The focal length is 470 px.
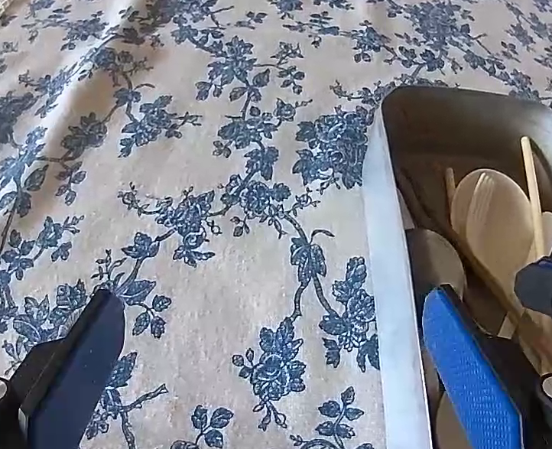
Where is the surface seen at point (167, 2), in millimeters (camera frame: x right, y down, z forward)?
(-96, -190, 368)

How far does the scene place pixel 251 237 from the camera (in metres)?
0.24

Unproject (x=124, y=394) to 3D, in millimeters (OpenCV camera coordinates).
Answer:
(-65, 75, 188)

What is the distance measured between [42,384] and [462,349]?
87 millimetres

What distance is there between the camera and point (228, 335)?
20.9 cm

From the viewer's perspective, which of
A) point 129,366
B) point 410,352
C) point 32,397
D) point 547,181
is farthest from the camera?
point 547,181

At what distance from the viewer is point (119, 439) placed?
17.5 cm

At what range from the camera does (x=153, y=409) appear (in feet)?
0.61

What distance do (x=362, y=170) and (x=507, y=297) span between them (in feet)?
0.34

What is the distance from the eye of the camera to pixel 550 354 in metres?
0.19

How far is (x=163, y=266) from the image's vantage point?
226 mm

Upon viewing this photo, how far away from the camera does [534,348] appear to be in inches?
7.51

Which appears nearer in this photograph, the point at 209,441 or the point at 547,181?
the point at 209,441

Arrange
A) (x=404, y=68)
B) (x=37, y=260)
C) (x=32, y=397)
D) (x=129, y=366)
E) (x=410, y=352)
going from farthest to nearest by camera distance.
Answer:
1. (x=404, y=68)
2. (x=37, y=260)
3. (x=129, y=366)
4. (x=410, y=352)
5. (x=32, y=397)

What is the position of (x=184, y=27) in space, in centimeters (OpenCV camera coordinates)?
(-7.1, -15.1, 33.6)

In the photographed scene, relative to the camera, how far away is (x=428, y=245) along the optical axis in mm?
211

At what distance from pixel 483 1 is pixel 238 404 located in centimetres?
45.1

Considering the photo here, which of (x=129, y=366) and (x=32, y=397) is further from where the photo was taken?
(x=129, y=366)

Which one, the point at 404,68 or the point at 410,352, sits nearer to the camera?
the point at 410,352

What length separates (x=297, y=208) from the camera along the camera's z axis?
0.828 feet

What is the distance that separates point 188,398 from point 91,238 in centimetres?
9.8

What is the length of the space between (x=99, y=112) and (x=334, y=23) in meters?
0.20

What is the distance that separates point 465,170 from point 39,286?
0.816ft
